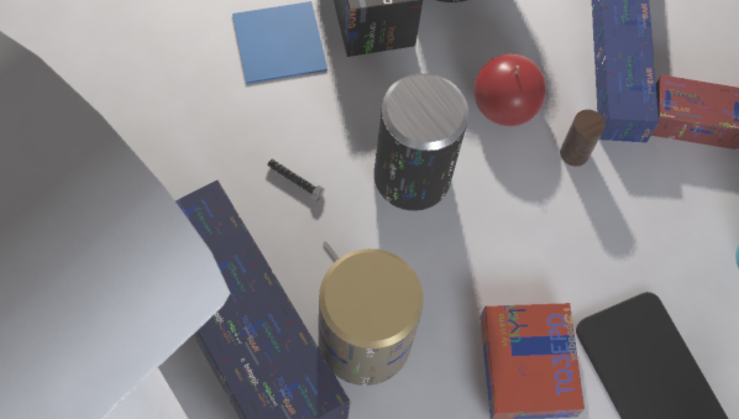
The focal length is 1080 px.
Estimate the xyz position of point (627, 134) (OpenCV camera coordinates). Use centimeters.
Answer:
(22.3, -6.5, 93.5)

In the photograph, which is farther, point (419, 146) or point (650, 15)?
point (650, 15)

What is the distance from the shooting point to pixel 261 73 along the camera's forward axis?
95.5 cm

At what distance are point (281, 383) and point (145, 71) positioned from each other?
329 millimetres

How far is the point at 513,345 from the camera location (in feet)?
2.757

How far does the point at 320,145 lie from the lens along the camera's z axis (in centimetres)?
93.3

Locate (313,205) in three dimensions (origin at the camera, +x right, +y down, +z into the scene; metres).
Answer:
(-0.047, -0.003, 0.910)

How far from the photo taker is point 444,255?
898 mm

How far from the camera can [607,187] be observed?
93.0 cm

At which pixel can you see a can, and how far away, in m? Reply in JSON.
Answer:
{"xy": [368, 315], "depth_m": 0.758}

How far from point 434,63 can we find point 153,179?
0.736 m

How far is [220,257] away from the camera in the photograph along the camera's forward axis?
81.7 cm

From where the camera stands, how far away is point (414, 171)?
838 mm

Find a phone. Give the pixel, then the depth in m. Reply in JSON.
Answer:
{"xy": [660, 389], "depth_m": 0.852}

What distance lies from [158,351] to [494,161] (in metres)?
0.683

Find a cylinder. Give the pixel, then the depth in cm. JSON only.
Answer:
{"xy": [582, 137], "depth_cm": 89.0}

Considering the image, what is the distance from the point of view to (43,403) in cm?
25.0

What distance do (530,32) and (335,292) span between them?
35.9 cm
